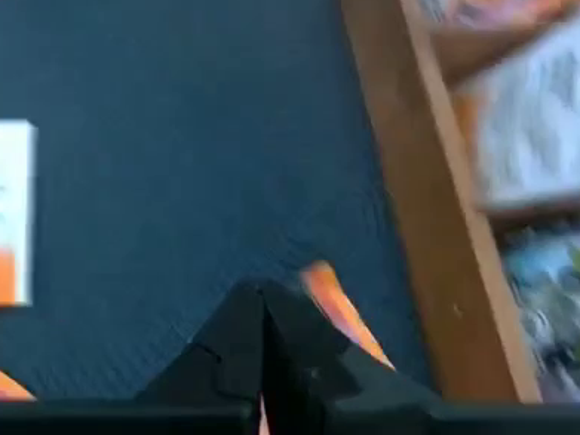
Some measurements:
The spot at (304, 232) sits 8 inches from the camera.
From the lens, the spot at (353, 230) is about 9 inches away.
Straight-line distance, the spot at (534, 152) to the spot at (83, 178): 7 inches.
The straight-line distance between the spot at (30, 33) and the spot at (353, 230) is 7 inches.
